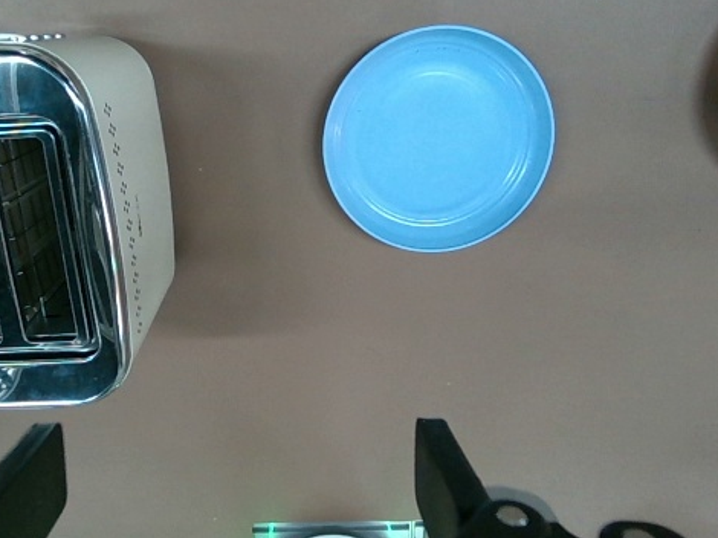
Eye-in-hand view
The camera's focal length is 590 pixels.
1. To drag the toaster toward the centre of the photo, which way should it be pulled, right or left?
right
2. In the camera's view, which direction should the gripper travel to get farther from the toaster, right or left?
right
